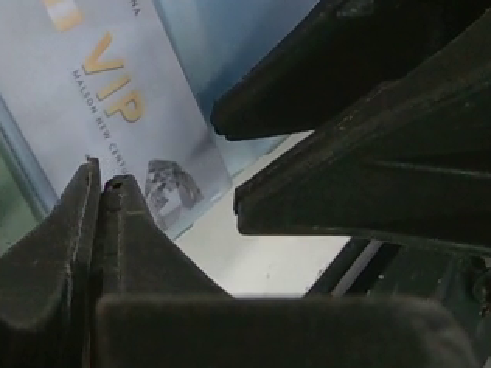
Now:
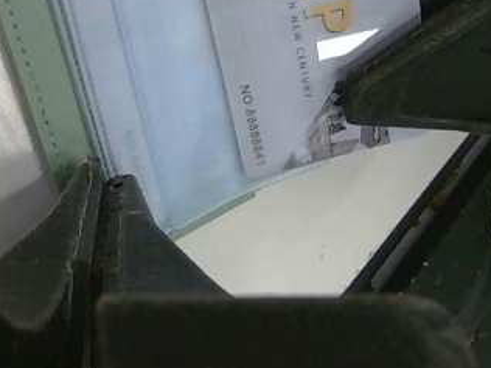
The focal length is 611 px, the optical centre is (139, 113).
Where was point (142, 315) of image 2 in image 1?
on the gripper
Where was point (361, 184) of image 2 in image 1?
hidden
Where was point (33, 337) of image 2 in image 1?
on the gripper
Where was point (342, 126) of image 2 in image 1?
moved
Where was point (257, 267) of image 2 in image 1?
hidden
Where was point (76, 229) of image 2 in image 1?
on the gripper
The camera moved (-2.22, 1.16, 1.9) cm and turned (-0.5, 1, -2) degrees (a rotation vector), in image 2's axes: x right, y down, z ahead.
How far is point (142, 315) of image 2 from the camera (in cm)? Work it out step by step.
In image 1: it moves with the camera, so can't triangulate
Estimated depth ≈ 3.3 cm
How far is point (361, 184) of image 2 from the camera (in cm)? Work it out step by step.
In image 1: hidden, so can't triangulate
Estimated depth ≈ 23.2 cm
